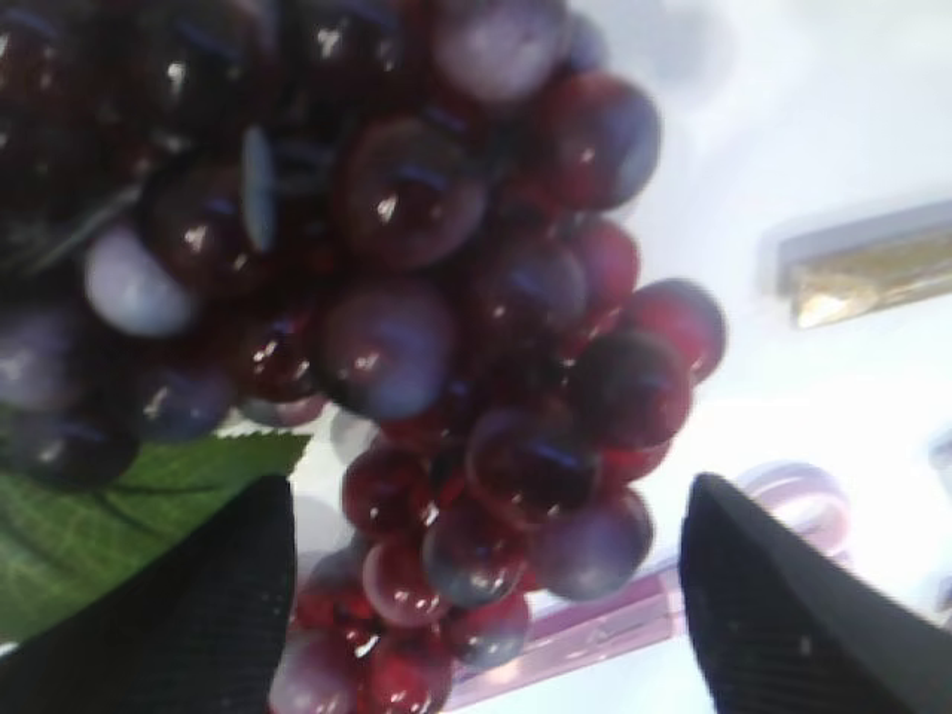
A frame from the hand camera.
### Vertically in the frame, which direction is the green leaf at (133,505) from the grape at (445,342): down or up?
down

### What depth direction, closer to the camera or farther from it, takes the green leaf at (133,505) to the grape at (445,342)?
closer

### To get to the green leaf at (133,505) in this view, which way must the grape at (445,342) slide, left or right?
left

